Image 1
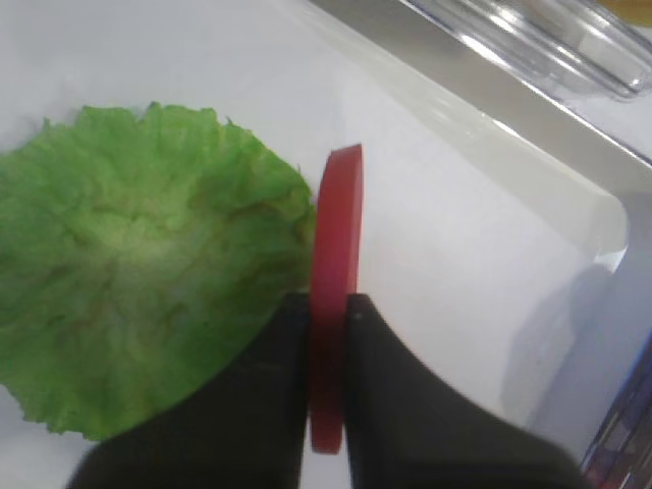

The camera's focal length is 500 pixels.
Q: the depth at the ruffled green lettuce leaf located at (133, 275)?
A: 6.5 inches
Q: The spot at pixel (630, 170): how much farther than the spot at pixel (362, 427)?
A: 4.9 inches
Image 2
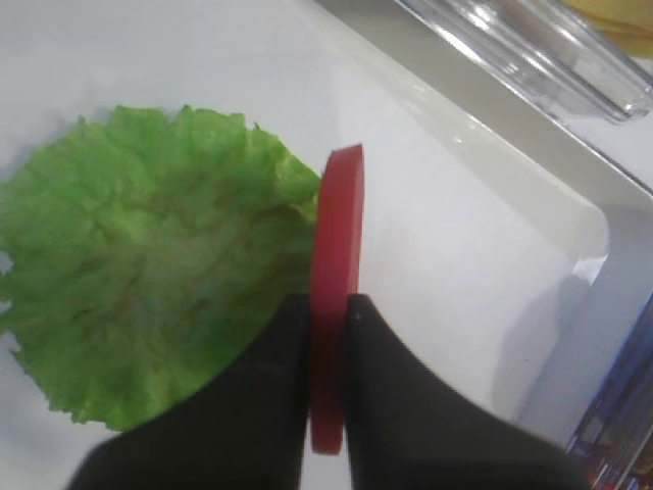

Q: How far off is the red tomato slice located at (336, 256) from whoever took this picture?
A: 4.2 inches
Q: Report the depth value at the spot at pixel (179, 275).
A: 6.8 inches
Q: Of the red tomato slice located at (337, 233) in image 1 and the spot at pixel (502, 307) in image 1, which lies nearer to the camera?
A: The red tomato slice located at (337, 233) in image 1
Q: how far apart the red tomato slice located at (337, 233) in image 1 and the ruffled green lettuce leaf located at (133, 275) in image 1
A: 3.5 inches
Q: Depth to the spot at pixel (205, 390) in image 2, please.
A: 2.9 inches
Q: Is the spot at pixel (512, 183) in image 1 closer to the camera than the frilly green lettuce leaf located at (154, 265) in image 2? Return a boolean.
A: False
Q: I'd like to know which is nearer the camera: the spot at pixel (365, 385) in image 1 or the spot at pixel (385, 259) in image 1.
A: The spot at pixel (365, 385) in image 1
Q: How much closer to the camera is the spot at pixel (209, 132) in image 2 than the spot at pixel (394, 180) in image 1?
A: 1.2 inches
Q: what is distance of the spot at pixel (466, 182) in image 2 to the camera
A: 8.7 inches
